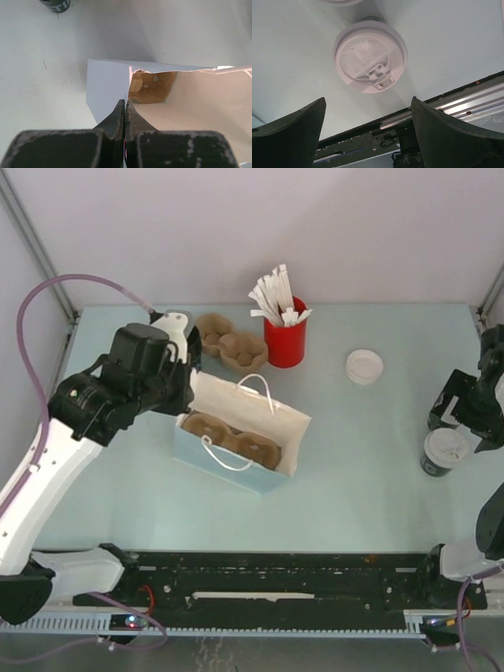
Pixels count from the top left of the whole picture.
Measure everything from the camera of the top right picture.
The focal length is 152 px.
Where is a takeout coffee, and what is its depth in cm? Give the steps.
Pixel: (370, 56)
Opposite edges: (351, 25), (389, 87)
Size in the image = √((389 − 351)² + (87 − 25)²) = 73 px
Actual size ≈ 8.5 cm
Distance = focal length × actual size / size in the image = 152 × 8.5 / 73 = 17.7 cm
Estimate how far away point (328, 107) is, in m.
0.371
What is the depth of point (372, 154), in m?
0.492
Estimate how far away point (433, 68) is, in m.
0.292
